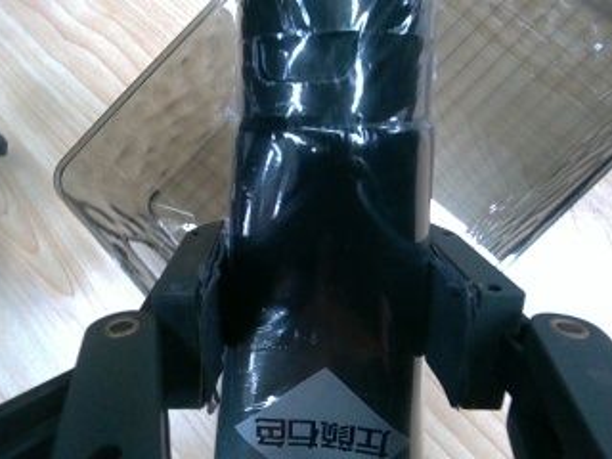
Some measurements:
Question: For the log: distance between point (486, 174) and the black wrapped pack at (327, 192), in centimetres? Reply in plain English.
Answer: Straight-line distance, point (486, 174) to the black wrapped pack at (327, 192): 17.1 centimetres.

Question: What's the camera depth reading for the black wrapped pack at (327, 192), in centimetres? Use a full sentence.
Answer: The estimated depth of the black wrapped pack at (327, 192) from the camera is 7.8 centimetres.

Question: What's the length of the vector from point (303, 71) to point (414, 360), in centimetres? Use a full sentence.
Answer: A string stretched from point (303, 71) to point (414, 360) would measure 6.1 centimetres.

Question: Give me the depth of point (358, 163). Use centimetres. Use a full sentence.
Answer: The z-distance from the camera to point (358, 163) is 7.7 centimetres.

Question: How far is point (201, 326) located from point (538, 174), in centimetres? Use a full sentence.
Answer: In the real scene, point (201, 326) and point (538, 174) are separated by 20.4 centimetres, point to point.

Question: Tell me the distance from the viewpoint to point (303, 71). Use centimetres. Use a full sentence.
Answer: Point (303, 71) has a depth from the camera of 7.7 centimetres.

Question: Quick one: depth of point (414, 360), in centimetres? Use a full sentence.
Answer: The image puts point (414, 360) at a depth of 8.7 centimetres.

